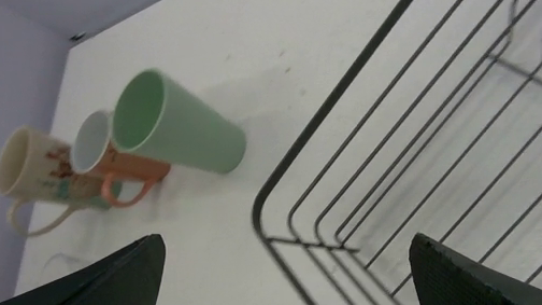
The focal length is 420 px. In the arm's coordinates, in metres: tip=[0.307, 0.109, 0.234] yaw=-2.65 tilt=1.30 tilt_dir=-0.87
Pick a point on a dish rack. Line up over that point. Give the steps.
Dish rack: at (486, 151)
Spot straight below the gripper: (460, 291)
Offset right in the picture ≈ 0.036 m
Offset up in the picture ≈ 0.103 m
Picture right, in the arm's axes = (cos(yaw), sin(yaw)) = (cos(-2.65), sin(-2.65)) = (-0.882, -0.472)
Picture up, in the arm's axes = (-sin(yaw), cos(yaw)) = (0.472, -0.882)
Move = offset right × picture right + offset up × picture up = 0.036 × (-0.882, -0.472) + 0.103 × (0.472, -0.882) = (0.017, -0.108) m
New position = tip + move = (0.307, 0.109) + (0.017, -0.108) = (0.324, 0.001) m
Length of the move = √(0.017² + (-0.108)²) = 0.109 m
Lined up already (within 0.02 m)? 0.109 ≥ 0.02, so no
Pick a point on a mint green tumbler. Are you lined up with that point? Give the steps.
Mint green tumbler: at (161, 122)
Spot straight below the gripper: (460, 291)
Offset right in the picture ≈ -0.205 m
Offset up in the picture ≈ 0.151 m
Picture right, in the arm's axes = (cos(yaw), sin(yaw)) = (cos(-2.65), sin(-2.65)) = (-0.882, -0.472)
Picture up, in the arm's axes = (-sin(yaw), cos(yaw)) = (0.472, -0.882)
Move = offset right × picture right + offset up × picture up = -0.205 × (-0.882, -0.472) + 0.151 × (0.472, -0.882) = (0.252, -0.036) m
New position = tip + move = (0.307, 0.109) + (0.252, -0.036) = (0.559, 0.073) m
Length of the move = √(0.252² + (-0.036)²) = 0.255 m
Lined up (within 0.02 m)? 0.255 ≥ 0.02, so no
